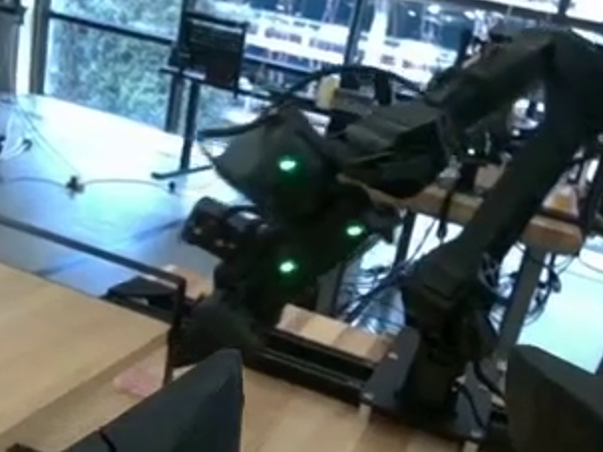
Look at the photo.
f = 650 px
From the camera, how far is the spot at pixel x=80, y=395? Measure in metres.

Looks like 0.336 m.

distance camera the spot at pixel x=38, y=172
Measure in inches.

It's about 160.0 in away.

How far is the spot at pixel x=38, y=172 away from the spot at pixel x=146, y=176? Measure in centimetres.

About 66.5 cm.

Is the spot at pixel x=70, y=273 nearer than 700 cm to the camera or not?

Yes.

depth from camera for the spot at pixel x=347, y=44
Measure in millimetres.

4386 mm or so.

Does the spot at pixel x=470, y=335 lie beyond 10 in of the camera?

Yes.

